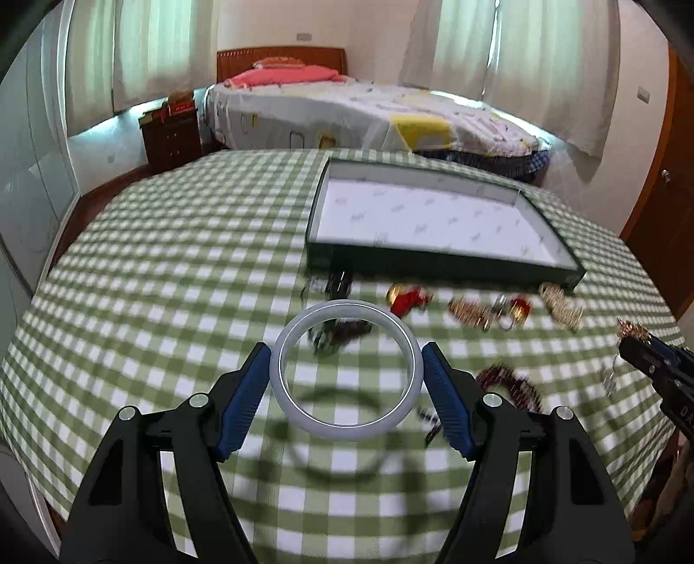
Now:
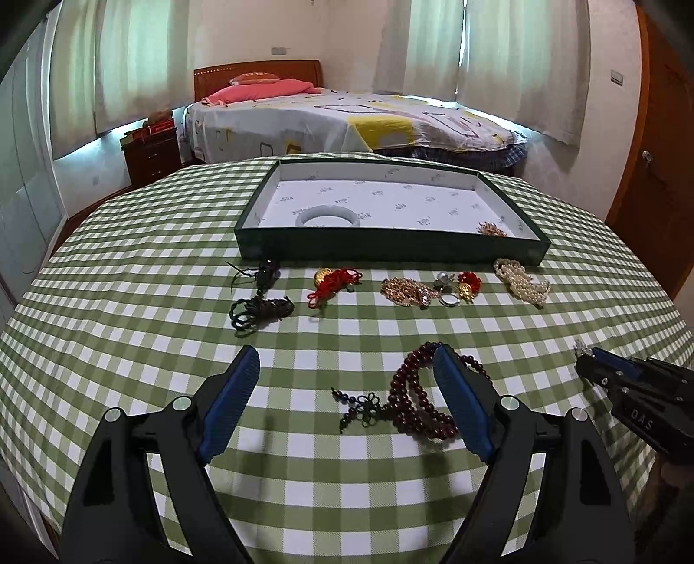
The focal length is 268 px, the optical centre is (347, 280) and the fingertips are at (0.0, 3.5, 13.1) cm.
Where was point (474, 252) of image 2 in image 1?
[523, 276]
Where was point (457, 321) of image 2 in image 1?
[512, 344]
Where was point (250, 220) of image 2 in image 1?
[314, 226]
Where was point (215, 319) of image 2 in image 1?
[289, 334]
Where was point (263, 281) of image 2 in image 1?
[338, 296]
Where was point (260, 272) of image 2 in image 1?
[334, 286]
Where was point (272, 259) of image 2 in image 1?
[344, 272]
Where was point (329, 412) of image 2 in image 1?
[413, 430]
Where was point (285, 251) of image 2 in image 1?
[351, 262]
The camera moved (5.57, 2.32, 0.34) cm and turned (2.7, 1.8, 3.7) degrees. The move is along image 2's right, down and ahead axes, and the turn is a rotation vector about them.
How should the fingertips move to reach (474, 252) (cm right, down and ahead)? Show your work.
Same point in image 1: (523, 276)
Lens distortion: too large to triangulate
Estimated depth ≈ 24.2 cm
Right of the camera ≈ 12.5 cm
Down from the camera ≈ -2.7 cm
Offset = (right, down, depth) - fingertips = (12.5, -2.7, 24.2) - (0.0, 3.5, 13.1) = (12.5, -6.2, 11.1) cm
If I closed now, would that point be between the fingertips? no
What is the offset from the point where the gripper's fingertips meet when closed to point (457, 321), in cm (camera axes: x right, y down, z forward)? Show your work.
Same point in image 1: (512, 344)
Lens distortion: too large to triangulate
Estimated depth ≈ 19.7 cm
Right of the camera ≈ 8.6 cm
Down from the camera ≈ 3.2 cm
Offset = (right, down, depth) - fingertips = (8.6, 3.2, 19.7) - (0.0, 3.5, 13.1) = (8.6, -0.3, 6.6) cm
If I closed now, would that point be between the fingertips? no
